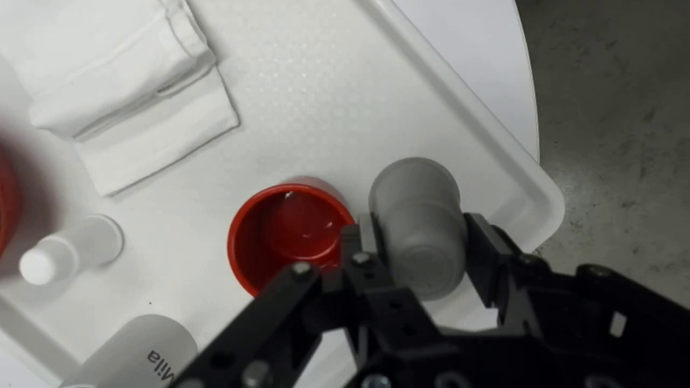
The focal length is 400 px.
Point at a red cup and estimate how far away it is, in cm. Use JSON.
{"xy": [291, 220], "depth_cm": 34.6}
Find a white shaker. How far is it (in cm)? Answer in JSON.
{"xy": [84, 246], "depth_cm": 30.7}
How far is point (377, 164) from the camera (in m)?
0.339
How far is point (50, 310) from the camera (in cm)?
37.4
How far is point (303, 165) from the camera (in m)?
0.341
